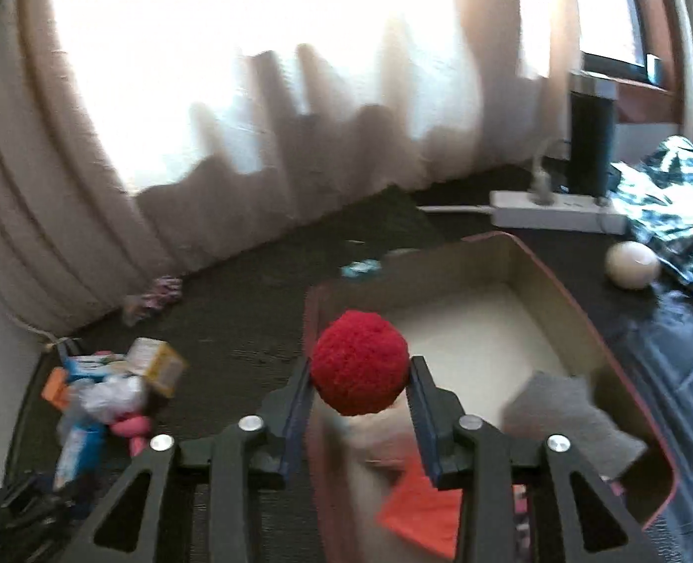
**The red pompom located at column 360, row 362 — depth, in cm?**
The red pompom located at column 360, row 362 sits about 9.7 cm away.

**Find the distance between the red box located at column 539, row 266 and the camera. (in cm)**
19.3 cm, roughly.

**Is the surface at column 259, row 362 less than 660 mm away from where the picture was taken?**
Yes.

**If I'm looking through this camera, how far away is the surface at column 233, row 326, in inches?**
12.7 in, roughly.

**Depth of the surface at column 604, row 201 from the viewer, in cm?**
It's roughly 27.1 cm from the lens.

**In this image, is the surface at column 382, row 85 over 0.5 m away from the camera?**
No.

